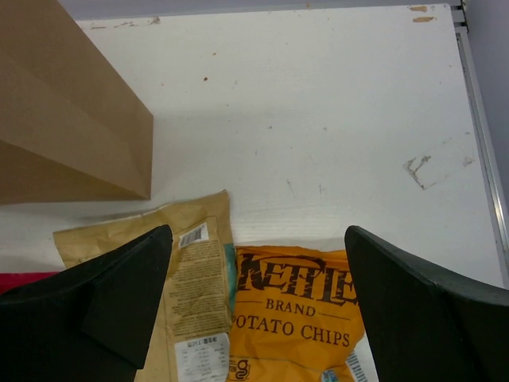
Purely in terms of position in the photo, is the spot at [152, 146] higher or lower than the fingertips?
The spot at [152, 146] is higher in the photo.
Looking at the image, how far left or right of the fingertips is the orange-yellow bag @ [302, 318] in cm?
It comes to 4.4 centimeters to the right.
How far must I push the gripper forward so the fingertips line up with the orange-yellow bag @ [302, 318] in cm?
About 2.7 centimeters.
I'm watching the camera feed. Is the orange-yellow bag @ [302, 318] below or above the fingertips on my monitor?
In the picture, the orange-yellow bag @ [302, 318] is below the fingertips.
